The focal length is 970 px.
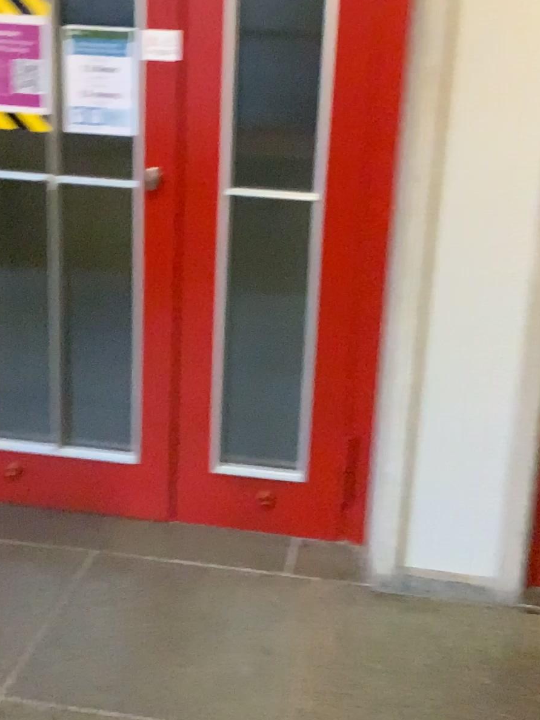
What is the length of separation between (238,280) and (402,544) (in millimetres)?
894

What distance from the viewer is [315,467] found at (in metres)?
2.97

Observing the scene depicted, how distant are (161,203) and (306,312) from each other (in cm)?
53

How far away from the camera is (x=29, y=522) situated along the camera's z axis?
10.1ft

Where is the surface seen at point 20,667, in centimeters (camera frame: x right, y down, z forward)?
(-60, 74, 235)

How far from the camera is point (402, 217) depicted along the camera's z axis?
2494 millimetres

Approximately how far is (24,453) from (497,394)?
59.4 inches

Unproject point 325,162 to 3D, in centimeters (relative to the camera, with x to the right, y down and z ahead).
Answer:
(15, -55, 271)

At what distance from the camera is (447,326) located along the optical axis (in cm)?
257

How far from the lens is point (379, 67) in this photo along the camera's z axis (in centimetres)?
259

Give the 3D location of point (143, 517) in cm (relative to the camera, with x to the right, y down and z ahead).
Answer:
(-40, 50, 311)

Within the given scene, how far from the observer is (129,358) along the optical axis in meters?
2.97

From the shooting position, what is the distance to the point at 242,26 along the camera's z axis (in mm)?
2655

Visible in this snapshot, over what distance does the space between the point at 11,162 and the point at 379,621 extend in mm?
1694

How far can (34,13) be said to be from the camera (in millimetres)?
2744

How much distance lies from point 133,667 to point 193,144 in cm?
142

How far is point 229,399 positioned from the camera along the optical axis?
9.73ft

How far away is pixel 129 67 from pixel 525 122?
1.12m
